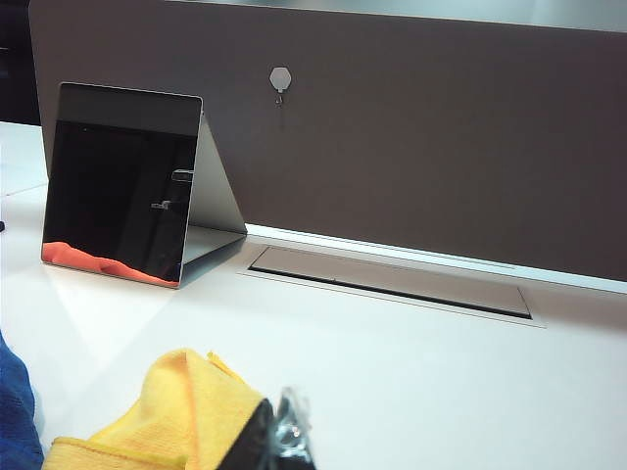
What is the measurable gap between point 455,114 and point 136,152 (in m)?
0.416

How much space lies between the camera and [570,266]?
64.5 cm

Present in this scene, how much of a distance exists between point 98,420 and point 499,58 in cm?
58.9

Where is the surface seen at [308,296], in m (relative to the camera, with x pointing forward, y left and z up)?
(0.550, 0.014, -0.078)

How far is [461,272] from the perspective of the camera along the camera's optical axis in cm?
66.4

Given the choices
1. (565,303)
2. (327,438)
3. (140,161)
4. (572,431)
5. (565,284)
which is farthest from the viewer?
(565,284)

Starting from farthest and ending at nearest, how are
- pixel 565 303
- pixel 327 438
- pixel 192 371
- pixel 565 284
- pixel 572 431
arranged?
pixel 565 284 > pixel 565 303 > pixel 572 431 > pixel 327 438 > pixel 192 371

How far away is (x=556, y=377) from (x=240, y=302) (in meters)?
0.340

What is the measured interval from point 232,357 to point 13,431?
7.25 inches

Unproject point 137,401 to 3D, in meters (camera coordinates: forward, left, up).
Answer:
(0.350, 0.142, -0.132)

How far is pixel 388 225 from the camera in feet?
2.234

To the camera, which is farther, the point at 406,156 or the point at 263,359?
the point at 406,156

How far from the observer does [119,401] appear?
1.163ft

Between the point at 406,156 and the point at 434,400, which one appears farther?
the point at 406,156

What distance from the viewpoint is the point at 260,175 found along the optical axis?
2.286 feet

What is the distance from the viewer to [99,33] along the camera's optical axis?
2.207ft

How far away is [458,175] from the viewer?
2.079ft

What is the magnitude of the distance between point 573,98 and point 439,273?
28.6cm

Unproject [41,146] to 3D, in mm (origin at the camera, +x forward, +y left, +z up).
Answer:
(1244, 771, 242)

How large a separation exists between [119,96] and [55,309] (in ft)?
0.853

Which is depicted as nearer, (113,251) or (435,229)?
(113,251)

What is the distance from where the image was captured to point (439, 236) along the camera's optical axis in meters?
0.670

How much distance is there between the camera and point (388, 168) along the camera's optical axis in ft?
2.134
